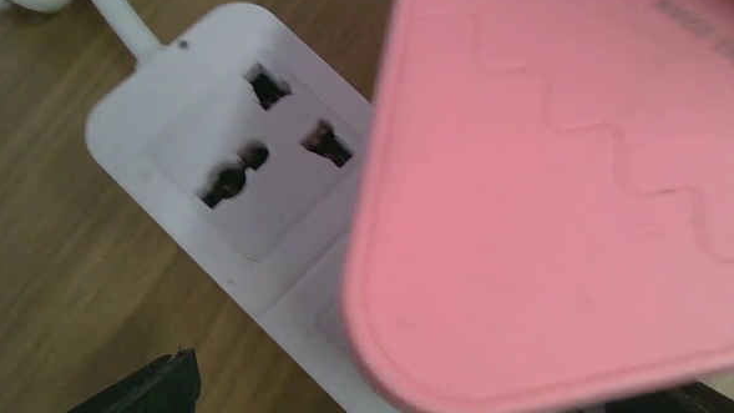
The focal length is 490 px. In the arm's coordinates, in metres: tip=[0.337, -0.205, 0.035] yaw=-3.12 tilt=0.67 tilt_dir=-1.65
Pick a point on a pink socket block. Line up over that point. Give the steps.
Pink socket block: at (575, 231)
Where the gripper would land: (398, 384)
Offset right in the image ≈ 0.016 m
Offset up in the image ≈ 0.022 m
Image right, in the arm's axes = (cos(yaw), sin(yaw)) = (cos(-3.12), sin(-3.12)) = (-1.000, -0.022)
Image up, in the arm's axes = (-sin(yaw), cos(yaw)) = (0.022, -1.000)
Move = offset right × image right + offset up × image up = 0.016 × (-1.000, -0.022) + 0.022 × (0.022, -1.000) = (-0.016, -0.022) m
Target = tip + move = (0.337, -0.205) + (-0.016, -0.022) = (0.321, -0.227) m
Distance to move = √((-0.016)² + (-0.022)²) = 0.027 m
Lined up before the move (within 0.02 m)? 0.027 ≥ 0.02, so no
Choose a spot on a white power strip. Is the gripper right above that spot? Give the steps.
White power strip: at (187, 121)
Where the gripper would land: (398, 384)
Offset right in the image ≈ -0.044 m
Offset up in the image ≈ 0.053 m
Image right, in the arm's axes = (cos(yaw), sin(yaw)) = (cos(-3.12), sin(-3.12)) = (-1.000, -0.022)
Image up, in the arm's axes = (-sin(yaw), cos(yaw)) = (0.022, -1.000)
Move = offset right × image right + offset up × image up = -0.044 × (-1.000, -0.022) + 0.053 × (0.022, -1.000) = (0.045, -0.052) m
Target = tip + move = (0.337, -0.205) + (0.045, -0.052) = (0.382, -0.257) m
Distance to move = √(0.045² + (-0.052)²) = 0.069 m
Lined up (within 0.02 m)? 0.069 ≥ 0.02, so no
